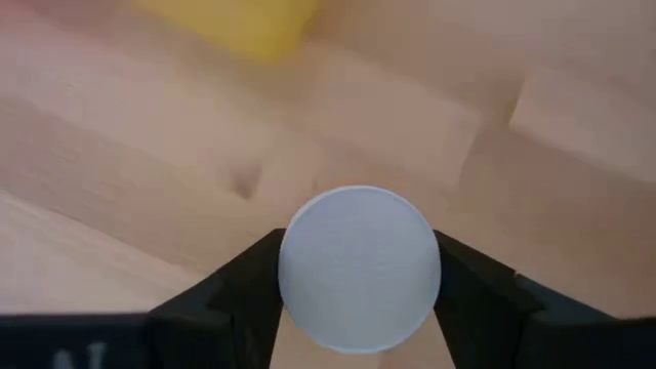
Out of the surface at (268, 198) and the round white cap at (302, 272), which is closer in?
the round white cap at (302, 272)
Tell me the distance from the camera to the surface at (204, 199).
approximately 17.4 cm
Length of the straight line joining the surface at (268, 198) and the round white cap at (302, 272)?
approximately 9.0 cm
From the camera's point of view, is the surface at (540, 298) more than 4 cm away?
yep
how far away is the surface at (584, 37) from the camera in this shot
approximately 18.7 cm
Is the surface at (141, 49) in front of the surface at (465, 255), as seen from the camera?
nope
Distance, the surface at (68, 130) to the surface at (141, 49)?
approximately 5.9 cm
